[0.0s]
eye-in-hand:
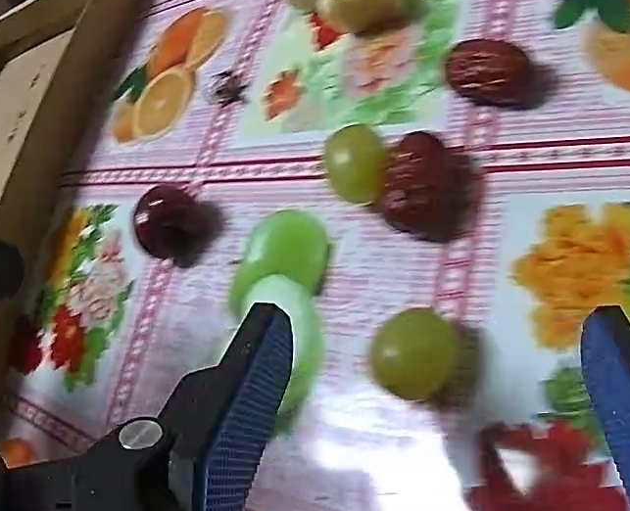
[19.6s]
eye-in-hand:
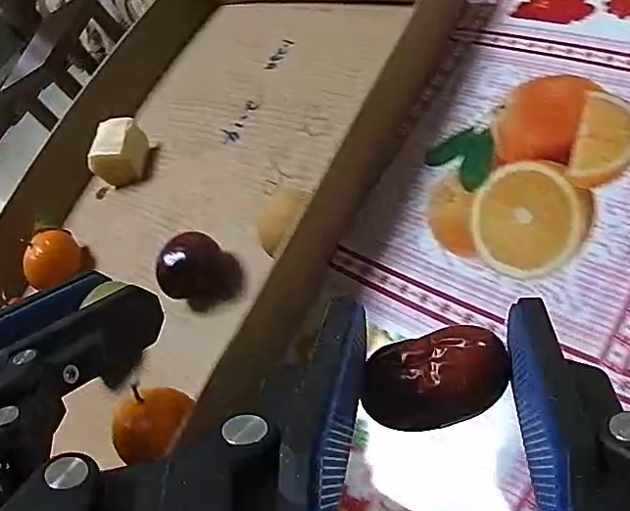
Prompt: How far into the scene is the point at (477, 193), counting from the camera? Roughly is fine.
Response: 218 mm

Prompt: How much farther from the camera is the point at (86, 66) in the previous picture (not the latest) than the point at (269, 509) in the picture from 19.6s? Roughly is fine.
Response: 250 mm

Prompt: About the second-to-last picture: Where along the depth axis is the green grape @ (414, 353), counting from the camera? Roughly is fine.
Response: 144 mm

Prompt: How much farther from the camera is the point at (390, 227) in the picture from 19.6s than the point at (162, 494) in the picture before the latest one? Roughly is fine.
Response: 156 mm

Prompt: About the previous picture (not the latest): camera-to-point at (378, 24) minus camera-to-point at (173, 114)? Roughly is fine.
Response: -55 mm

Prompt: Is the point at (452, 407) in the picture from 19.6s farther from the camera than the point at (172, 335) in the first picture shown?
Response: no

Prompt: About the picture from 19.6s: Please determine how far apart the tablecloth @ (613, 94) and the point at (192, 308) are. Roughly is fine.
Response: 193 mm

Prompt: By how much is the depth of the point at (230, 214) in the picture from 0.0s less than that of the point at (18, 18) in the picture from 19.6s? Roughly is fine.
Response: 2501 mm

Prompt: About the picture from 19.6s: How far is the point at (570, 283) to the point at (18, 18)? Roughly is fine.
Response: 3274 mm

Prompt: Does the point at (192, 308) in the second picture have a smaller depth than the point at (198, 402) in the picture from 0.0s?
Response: no

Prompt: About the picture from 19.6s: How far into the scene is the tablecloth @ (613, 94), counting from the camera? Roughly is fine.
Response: 205 mm

